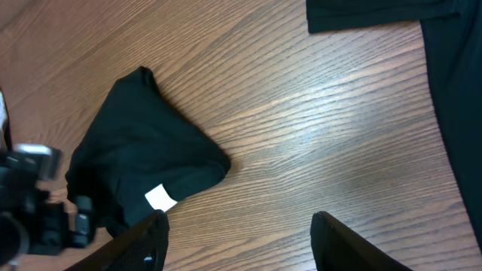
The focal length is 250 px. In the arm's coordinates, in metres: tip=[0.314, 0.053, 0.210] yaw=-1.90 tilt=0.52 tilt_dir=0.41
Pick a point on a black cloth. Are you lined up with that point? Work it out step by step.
Black cloth: pixel (450, 17)
Going straight down, the gripper lands at: (304, 154)
Error right in the picture ≈ 0.136 m
Error up in the picture ≈ 0.140 m
Picture right, in the arm's axes = (cos(yaw), sin(yaw)) = (cos(-1.90), sin(-1.90)) = (-0.323, -0.946)
Picture up, in the arm's axes = (-sin(yaw), cos(yaw)) = (0.946, -0.323)
Move = error right · picture right + error up · picture up = 0.136 · (-0.323, -0.946) + 0.140 · (0.946, -0.323) = (0.089, -0.174) m
Target = tip + move = (0.314, 0.053) + (0.089, -0.174) = (0.403, -0.121) m
Length of the move = √(0.089² + (-0.174)²) = 0.195 m
Lined up (within 0.02 m)? 0.195 ≥ 0.02, so no
